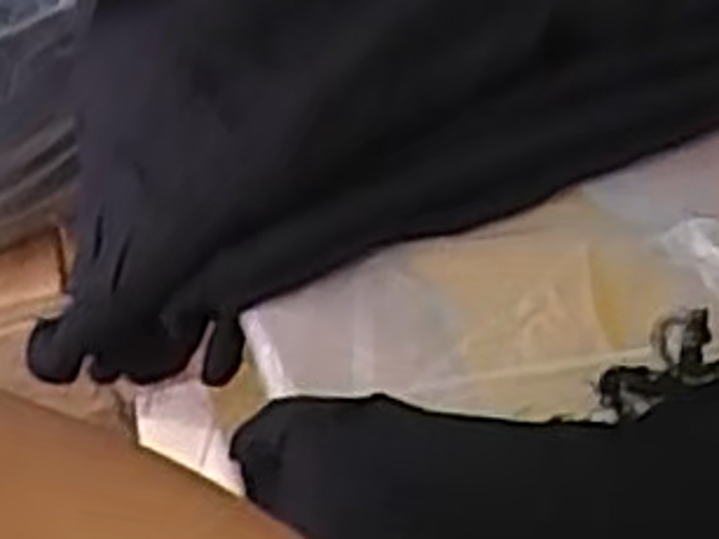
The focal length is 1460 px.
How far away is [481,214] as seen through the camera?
1.521 ft

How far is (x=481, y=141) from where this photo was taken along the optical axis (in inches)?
18.32

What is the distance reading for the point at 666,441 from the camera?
39.0 centimetres

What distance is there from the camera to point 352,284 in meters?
0.453

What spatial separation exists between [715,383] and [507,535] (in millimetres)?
70

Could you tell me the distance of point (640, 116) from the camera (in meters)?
0.477

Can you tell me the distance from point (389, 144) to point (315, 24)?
88 mm

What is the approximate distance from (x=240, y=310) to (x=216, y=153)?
0.060 m

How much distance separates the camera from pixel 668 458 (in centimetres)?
38.8

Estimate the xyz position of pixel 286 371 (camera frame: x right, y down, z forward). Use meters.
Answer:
(-0.020, 0.029, 0.429)

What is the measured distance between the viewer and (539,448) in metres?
0.395

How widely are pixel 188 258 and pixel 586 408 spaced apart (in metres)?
0.137

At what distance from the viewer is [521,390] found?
40.6 cm

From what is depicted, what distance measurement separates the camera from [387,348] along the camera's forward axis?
0.429 metres

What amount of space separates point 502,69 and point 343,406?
137 mm

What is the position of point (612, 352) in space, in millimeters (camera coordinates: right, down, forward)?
(71, 23, 407)

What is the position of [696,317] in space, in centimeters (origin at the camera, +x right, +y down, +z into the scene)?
(9.5, 1.4, 40.5)
